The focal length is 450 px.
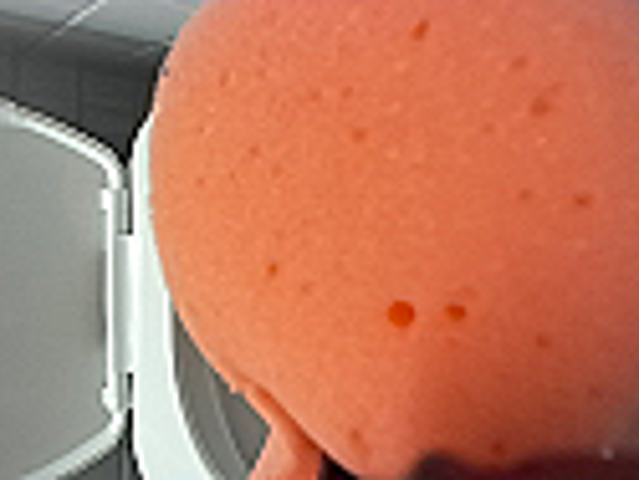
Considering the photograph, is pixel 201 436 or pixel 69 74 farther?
pixel 69 74

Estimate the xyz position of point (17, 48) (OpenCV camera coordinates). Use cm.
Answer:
(-34.9, -22.2, 49.6)

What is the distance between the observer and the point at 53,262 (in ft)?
1.28

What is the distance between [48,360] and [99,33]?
0.992 feet

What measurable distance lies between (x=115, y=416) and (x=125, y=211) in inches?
7.82

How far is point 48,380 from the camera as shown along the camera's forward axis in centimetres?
39.2

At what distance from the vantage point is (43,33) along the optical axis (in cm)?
41.1

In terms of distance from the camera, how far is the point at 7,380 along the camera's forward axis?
37.7 cm

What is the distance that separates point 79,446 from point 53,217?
0.713ft

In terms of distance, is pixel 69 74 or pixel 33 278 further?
pixel 69 74

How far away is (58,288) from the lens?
0.39 meters

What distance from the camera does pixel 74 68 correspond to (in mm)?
576

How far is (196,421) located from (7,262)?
0.712 feet

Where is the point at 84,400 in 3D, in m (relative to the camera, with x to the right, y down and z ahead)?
(-0.223, 0.153, 0.408)

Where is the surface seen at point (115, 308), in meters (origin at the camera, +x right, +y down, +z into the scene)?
(-0.187, 0.063, 0.398)

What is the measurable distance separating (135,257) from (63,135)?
0.12 metres

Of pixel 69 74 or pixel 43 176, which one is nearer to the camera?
pixel 43 176

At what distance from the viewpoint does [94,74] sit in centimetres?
59.3

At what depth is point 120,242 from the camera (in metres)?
0.40

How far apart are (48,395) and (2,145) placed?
0.23 metres

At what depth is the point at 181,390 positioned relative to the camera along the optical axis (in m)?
0.36
